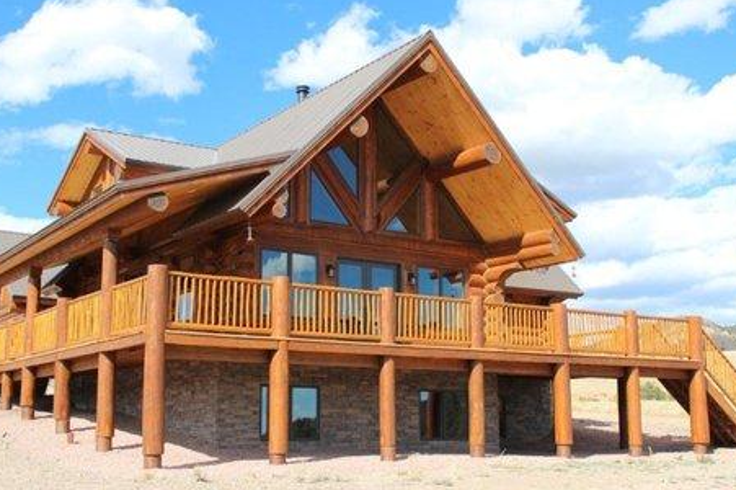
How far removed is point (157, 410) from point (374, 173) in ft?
28.9

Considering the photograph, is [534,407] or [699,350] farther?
[534,407]

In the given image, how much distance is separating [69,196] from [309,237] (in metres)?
10.3

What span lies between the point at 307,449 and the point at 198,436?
2.35m

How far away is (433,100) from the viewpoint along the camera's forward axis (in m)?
23.4

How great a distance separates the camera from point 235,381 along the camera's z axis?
21.2m

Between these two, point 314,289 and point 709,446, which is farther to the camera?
point 709,446

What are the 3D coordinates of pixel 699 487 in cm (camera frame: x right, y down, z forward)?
(551, 403, 1711)

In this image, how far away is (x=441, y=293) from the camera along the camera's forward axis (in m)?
25.1

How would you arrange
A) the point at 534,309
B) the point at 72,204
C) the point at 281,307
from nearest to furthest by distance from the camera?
the point at 281,307 → the point at 534,309 → the point at 72,204

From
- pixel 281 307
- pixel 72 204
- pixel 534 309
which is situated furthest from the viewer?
pixel 72 204

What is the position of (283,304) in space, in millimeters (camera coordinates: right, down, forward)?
(-1591, 1116, 18992)

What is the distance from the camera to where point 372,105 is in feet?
79.1

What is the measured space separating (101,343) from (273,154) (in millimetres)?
5093

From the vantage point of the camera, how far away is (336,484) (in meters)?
16.5

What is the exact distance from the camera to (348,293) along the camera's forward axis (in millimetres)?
20235

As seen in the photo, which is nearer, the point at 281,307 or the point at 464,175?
the point at 281,307

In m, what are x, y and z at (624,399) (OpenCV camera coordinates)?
(6.36, 3.83, 25.47)

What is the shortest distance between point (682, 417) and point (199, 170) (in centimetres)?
2807

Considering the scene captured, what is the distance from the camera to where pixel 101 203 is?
1861 centimetres

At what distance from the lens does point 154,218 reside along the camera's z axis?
20600 millimetres

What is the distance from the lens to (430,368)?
843 inches

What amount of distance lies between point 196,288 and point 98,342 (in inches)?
98.6
